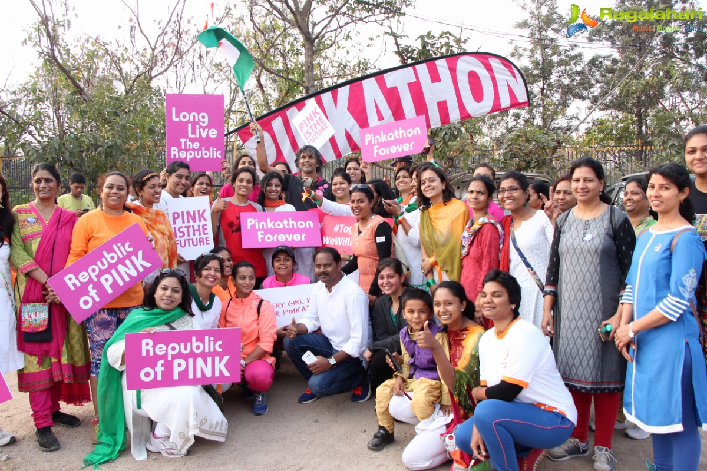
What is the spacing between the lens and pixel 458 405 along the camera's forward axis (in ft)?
11.3

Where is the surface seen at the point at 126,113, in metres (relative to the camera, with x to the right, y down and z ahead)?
(-4.41, -2.37, 10.77)

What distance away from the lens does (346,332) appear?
473 centimetres

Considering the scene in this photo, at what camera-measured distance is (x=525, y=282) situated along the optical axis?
3756 millimetres

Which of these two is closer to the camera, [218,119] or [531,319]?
[531,319]

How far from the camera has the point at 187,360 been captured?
3.86m

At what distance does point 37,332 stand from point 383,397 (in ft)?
8.40

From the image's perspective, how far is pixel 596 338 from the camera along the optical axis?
3320 mm

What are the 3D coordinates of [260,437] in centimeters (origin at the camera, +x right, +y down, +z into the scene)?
(-70, 151, 415)

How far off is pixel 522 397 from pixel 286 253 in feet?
8.99

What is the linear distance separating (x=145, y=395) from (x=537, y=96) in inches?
1006

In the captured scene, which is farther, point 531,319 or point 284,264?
point 284,264

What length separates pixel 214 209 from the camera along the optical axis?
5316 mm

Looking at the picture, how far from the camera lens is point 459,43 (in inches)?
410

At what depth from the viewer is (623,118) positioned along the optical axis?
17.5 metres

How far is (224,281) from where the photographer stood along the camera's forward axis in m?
5.11

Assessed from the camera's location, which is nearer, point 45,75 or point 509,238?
point 509,238

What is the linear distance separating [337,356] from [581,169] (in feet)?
7.87

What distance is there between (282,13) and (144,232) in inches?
454

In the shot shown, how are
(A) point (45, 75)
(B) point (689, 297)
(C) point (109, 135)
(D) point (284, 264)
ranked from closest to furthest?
(B) point (689, 297), (D) point (284, 264), (C) point (109, 135), (A) point (45, 75)

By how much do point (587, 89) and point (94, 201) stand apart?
2241cm

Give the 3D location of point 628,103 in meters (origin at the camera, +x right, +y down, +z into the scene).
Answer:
(12.16, -5.84, 24.45)

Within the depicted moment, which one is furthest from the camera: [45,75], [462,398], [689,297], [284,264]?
[45,75]
